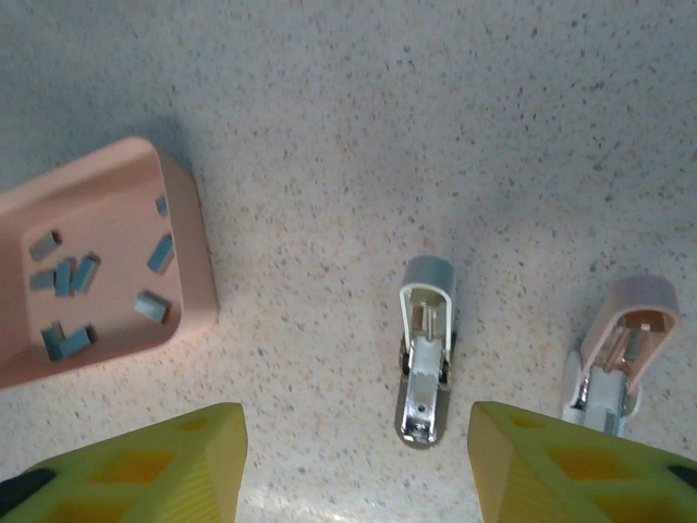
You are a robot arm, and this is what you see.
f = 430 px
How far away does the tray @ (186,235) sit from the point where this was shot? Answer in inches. ~10.2 inches
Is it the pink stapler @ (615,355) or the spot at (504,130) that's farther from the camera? the spot at (504,130)
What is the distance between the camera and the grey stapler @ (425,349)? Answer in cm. ~21.1 centimetres
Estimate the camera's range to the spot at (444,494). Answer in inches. ~9.0 inches
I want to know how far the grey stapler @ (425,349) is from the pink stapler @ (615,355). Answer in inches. ~3.3 inches
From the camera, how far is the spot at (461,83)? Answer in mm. ~247 millimetres
